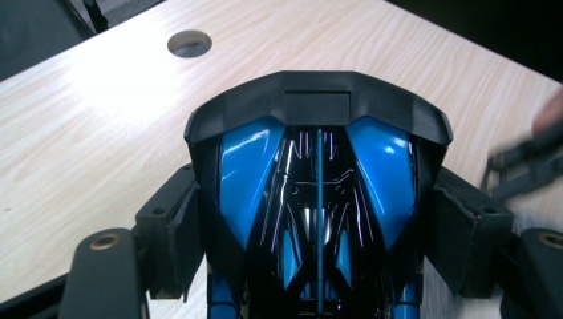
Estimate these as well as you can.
> Give the depth of the spot at pixel (425, 41) relative to the camera. Answer in m. No need to be exact.
It's 0.36 meters away.
> Depth of the spot at pixel (385, 168) from the viewer, in m? No need to be exact.
0.07 meters.
> Camera-to-spot at pixel (420, 109) range, in m? No need to be exact.
It's roughly 0.07 meters from the lens.
> Need depth of the spot at pixel (182, 202) from the camera. Answer in m. No need to be exact.
Looks like 0.07 meters.
> how far is it the spot at pixel (425, 41) to the spot at pixel (420, 109)
Answer in m. No need to be exact.
My estimate is 0.36 meters.
> Estimate the real-world distance between the spot at pixel (44, 28) and the spot at pixel (182, 202). Answer in m. No need to be exact.
roughly 0.82 meters
